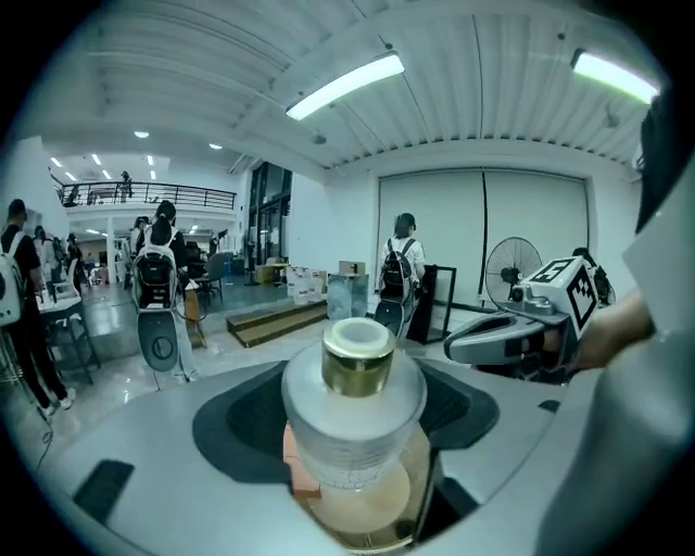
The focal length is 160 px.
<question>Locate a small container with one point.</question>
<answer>(x=353, y=417)</answer>
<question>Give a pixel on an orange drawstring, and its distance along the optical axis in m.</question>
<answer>This photo doesn't show any orange drawstring.</answer>
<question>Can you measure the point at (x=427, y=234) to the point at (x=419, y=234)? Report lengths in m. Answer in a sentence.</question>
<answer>The point at (x=427, y=234) and the point at (x=419, y=234) are 0.12 m apart.</answer>
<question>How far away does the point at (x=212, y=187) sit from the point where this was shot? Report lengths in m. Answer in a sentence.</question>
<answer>The depth at the point at (x=212, y=187) is 5.39 m.</answer>
